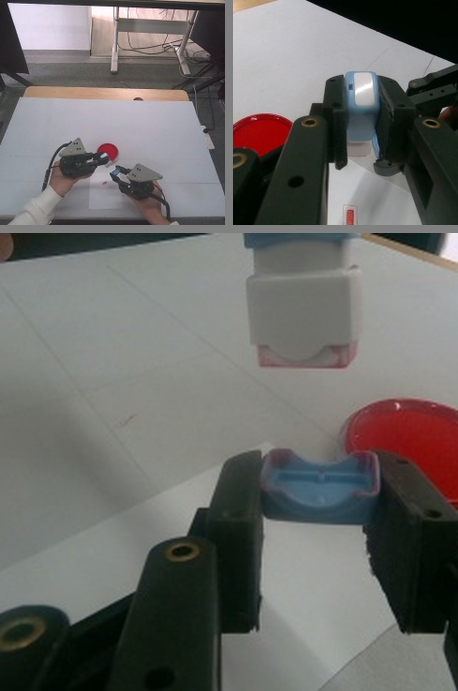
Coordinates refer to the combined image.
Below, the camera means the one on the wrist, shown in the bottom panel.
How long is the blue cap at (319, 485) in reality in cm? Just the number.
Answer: 2.4
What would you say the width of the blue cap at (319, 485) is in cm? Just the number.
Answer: 1.2
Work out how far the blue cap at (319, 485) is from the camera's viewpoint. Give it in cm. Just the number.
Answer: 8.1
